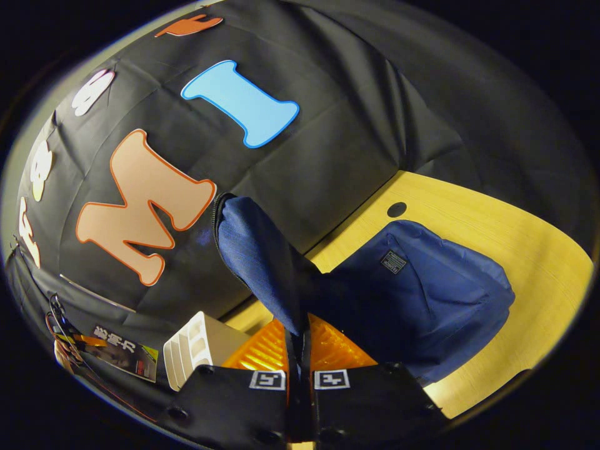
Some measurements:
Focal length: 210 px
**Find the distance between the bookshelf seen at (194, 350) and the camera.**
293 mm

**Report the point-to-point distance between the spot at (199, 344) and the spot at (449, 169).**
737 mm

**What distance separates the spot at (137, 286) from the bookshelf seen at (194, 350)?**
238 mm

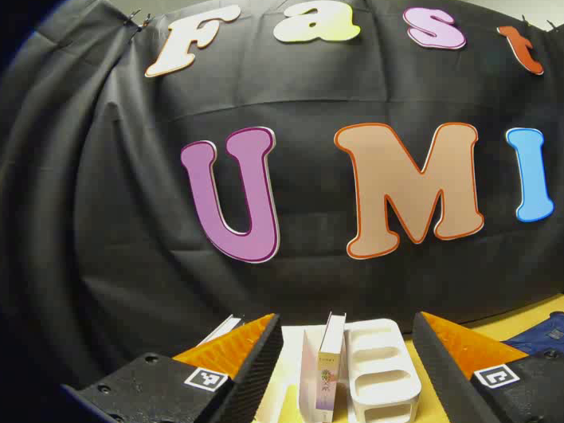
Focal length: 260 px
**Find the distance between the spot at (303, 340) and the camera.**
439 mm

**Report the point-to-point distance between the bookshelf seen at (382, 374) and the spot at (241, 295).**
410 mm

**What distance separates the spot at (356, 95) from the spot at (276, 139)?**
220 mm

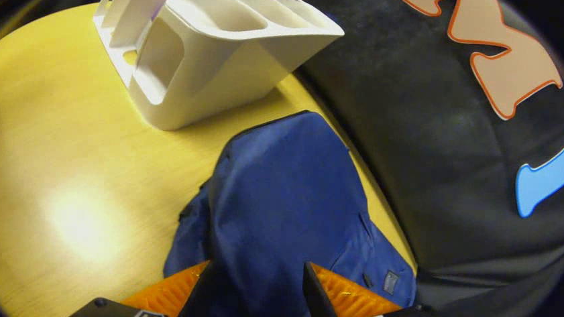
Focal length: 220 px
**Find the distance between the spot at (90, 119) and the camera.**
141 mm

**Report the point-to-point distance between the white bookshelf seen at (216, 57) and the spot at (137, 47).**
180 mm

**What distance separates the spot at (96, 174) from the spot at (90, 119)?**
65 mm

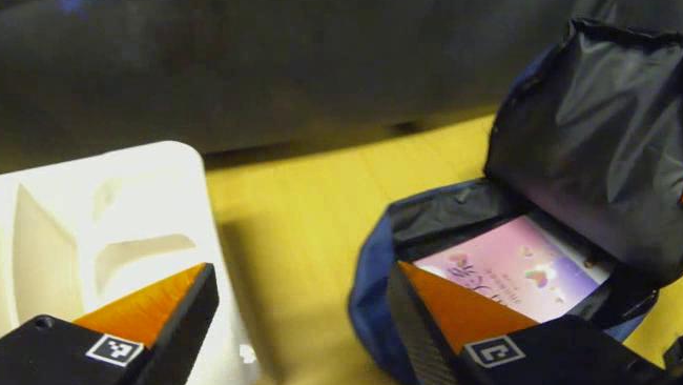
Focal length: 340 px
**Find the distance between the pink book seen at (522, 267) and the camera.**
332 mm

**Report the point-to-point distance between the yellow table seen at (296, 214) and the blue schoolbag seen at (377, 275).**
168 mm

**What distance separates the spot at (587, 185) from the pink book seen at (522, 267)?**
123 mm

